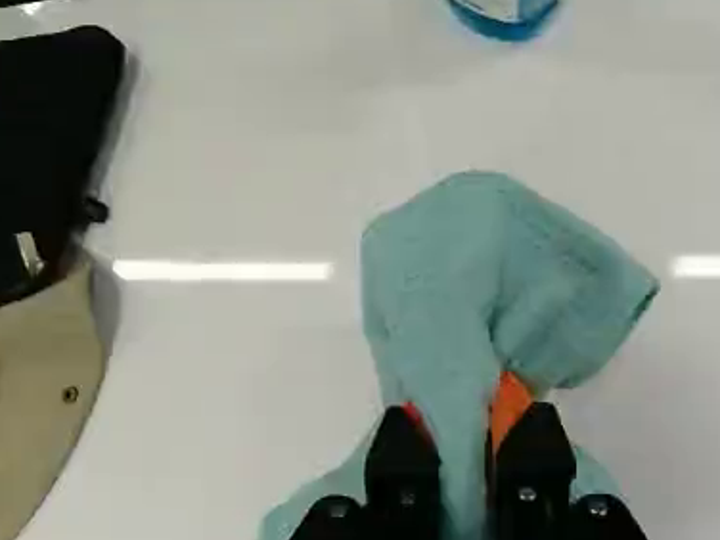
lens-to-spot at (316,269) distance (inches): 14.1
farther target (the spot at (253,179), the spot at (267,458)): spot at (253,179)
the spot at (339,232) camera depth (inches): 14.3
